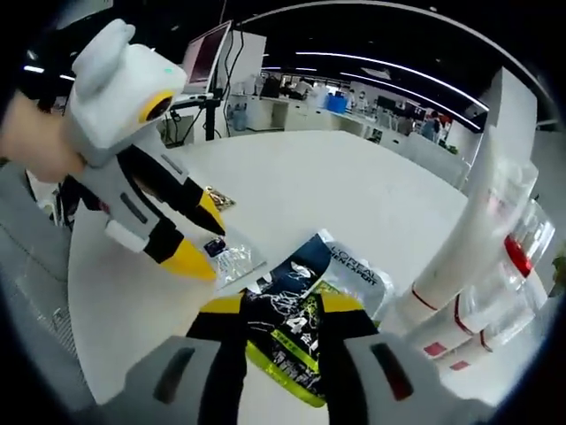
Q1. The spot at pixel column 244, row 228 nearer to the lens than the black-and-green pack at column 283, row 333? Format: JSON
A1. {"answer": false}

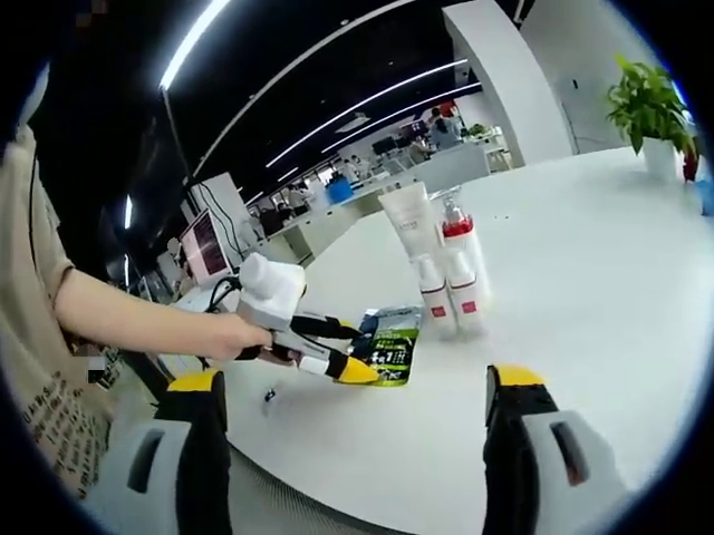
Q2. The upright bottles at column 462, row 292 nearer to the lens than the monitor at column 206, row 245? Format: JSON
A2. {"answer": true}

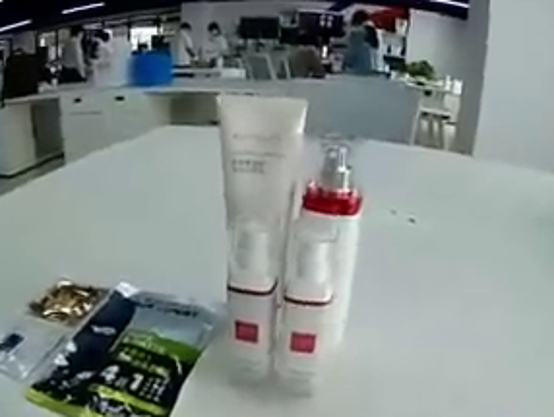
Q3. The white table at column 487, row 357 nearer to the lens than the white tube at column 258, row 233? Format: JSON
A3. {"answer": false}

